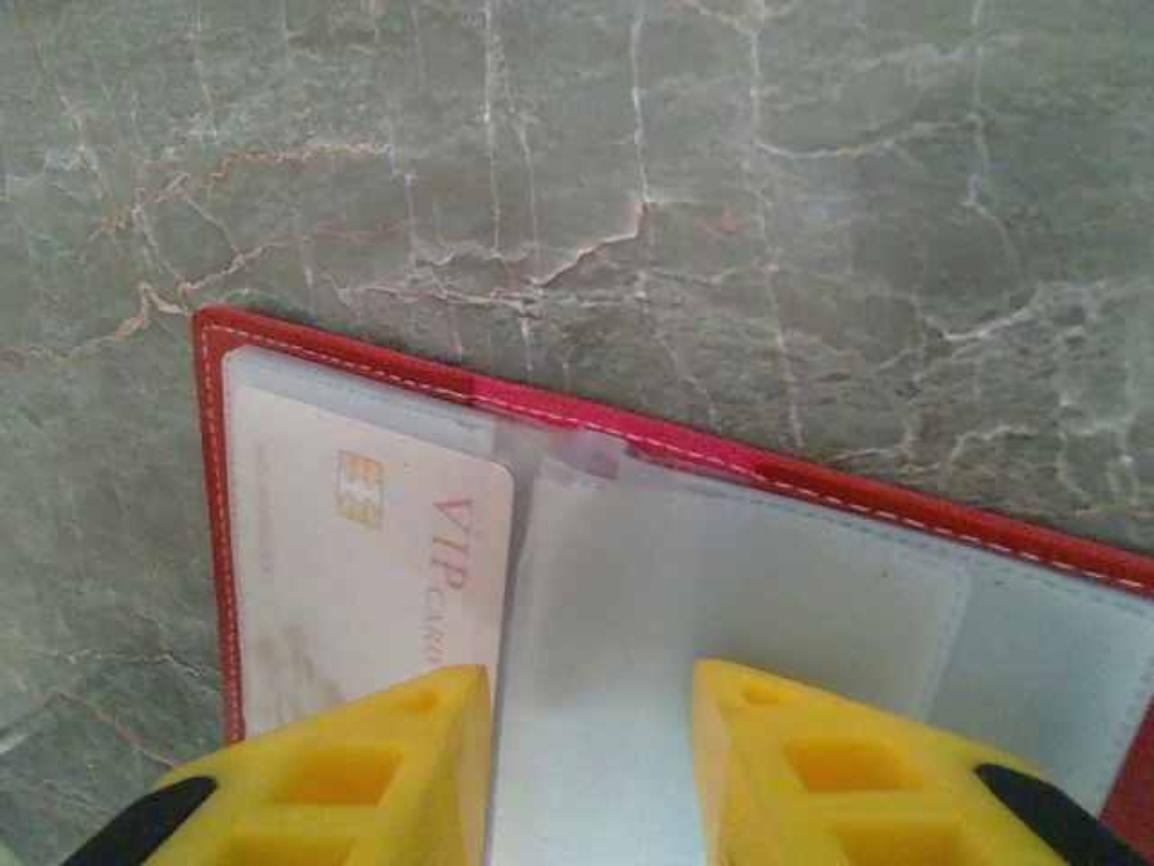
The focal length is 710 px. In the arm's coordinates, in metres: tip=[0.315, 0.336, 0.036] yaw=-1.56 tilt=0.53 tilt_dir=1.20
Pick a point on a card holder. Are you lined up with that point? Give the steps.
Card holder: at (646, 545)
Spot straight below the gripper: (620, 654)
Offset right in the image ≈ 0.003 m
Offset up in the image ≈ 0.017 m
Image right, in the arm's axes = (cos(yaw), sin(yaw)) = (cos(-1.56), sin(-1.56)) = (0.011, -1.000)
Image up, in the arm's axes = (-sin(yaw), cos(yaw)) = (1.000, 0.011)
Move = offset right · image right + offset up · image up = 0.003 · (0.011, -1.000) + 0.017 · (1.000, 0.011) = (0.017, -0.003) m
Goal = tip + move = (0.315, 0.336) + (0.017, -0.003) = (0.332, 0.333) m
Distance to move = √(0.017² + (-0.003)²) = 0.017 m
Lined up (within 0.02 m)? 0.017 < 0.02, so yes
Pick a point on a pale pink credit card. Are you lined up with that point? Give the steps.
Pale pink credit card: at (370, 531)
Spot straight below the gripper: (620, 654)
Offset right in the image ≈ -0.047 m
Offset up in the image ≈ 0.011 m
Image right, in the arm's axes = (cos(yaw), sin(yaw)) = (cos(-1.56), sin(-1.56)) = (0.011, -1.000)
Image up, in the arm's axes = (-sin(yaw), cos(yaw)) = (1.000, 0.011)
Move = offset right · image right + offset up · image up = -0.047 · (0.011, -1.000) + 0.011 · (1.000, 0.011) = (0.010, 0.047) m
Goal = tip + move = (0.315, 0.336) + (0.010, 0.047) = (0.325, 0.383) m
Distance to move = √(0.010² + 0.047²) = 0.048 m
Lined up (within 0.02 m)? 0.048 ≥ 0.02, so no
